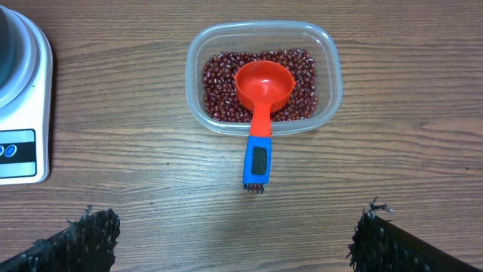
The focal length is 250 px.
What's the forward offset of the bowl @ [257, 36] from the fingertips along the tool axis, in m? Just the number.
0.217

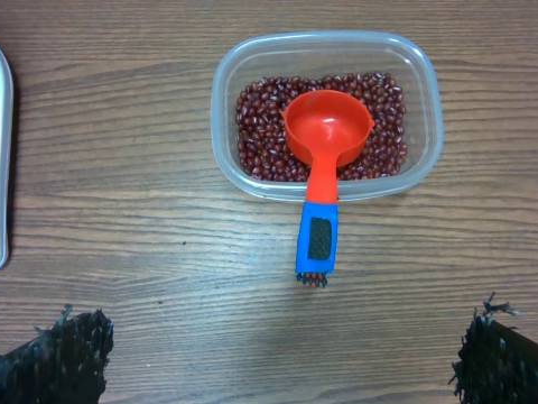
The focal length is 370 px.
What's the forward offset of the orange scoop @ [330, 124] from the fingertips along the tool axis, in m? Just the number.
0.223

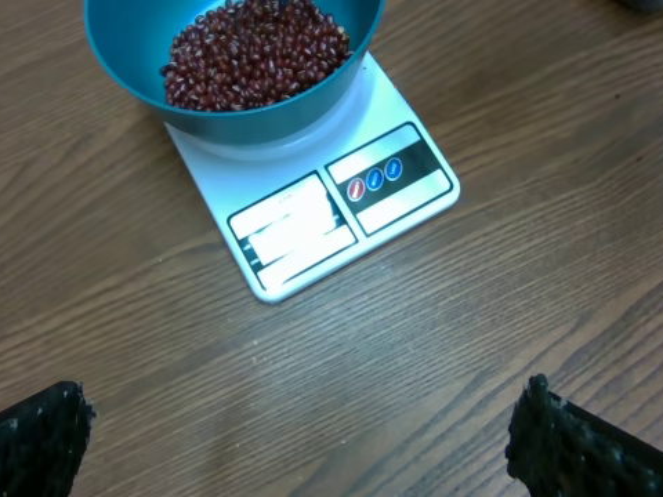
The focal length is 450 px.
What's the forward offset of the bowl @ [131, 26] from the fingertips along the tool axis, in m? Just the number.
0.240

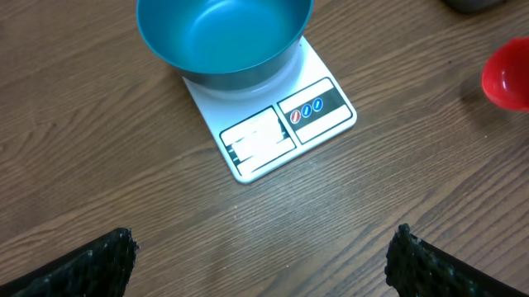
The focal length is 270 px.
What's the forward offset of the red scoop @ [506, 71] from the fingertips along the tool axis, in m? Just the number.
0.196

